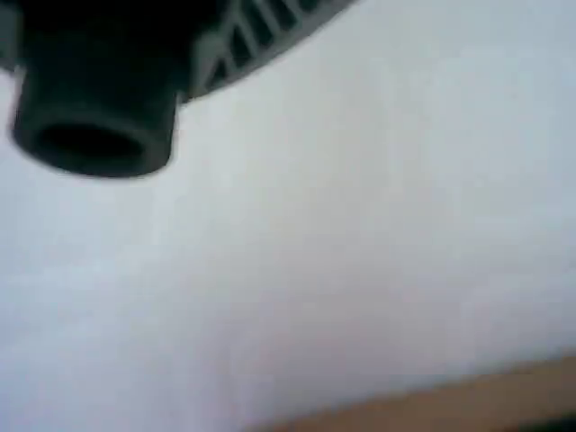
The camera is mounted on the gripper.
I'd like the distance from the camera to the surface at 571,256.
9.2 in
